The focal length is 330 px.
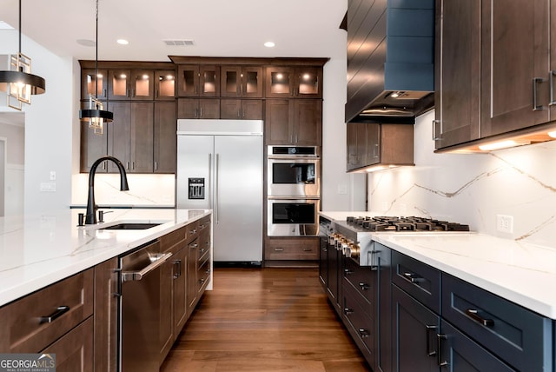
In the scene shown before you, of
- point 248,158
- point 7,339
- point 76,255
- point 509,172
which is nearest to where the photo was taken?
point 7,339

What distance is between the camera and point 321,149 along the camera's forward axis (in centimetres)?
482

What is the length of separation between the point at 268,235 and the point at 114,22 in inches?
128

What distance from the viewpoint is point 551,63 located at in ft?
3.55

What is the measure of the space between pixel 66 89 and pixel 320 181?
389cm

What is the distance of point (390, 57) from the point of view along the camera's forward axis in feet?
6.16

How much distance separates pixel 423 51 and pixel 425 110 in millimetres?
717

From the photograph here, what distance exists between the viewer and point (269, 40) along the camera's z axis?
4.19 metres

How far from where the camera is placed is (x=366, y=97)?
2.19 meters

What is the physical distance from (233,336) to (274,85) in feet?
11.8

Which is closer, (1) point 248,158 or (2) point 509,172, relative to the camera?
(2) point 509,172

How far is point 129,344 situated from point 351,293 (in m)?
1.52

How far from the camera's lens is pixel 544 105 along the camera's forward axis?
1.11 meters

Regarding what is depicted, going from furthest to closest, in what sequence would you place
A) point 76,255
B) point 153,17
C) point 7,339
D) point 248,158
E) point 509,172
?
point 248,158 → point 153,17 → point 509,172 → point 76,255 → point 7,339

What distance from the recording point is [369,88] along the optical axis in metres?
2.13

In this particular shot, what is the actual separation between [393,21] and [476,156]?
0.95 metres

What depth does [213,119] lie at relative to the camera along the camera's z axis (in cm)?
477

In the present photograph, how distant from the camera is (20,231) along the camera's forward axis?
5.56ft

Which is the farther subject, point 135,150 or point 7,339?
point 135,150

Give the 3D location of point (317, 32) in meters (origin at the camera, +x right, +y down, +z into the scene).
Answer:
(0.47, -1.83, 3.96)

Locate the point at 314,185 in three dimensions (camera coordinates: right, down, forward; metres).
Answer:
(0.53, -0.01, 4.77)

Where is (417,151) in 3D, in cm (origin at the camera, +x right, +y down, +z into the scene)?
(118, -29, 279)

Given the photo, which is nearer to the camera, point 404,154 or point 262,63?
point 404,154
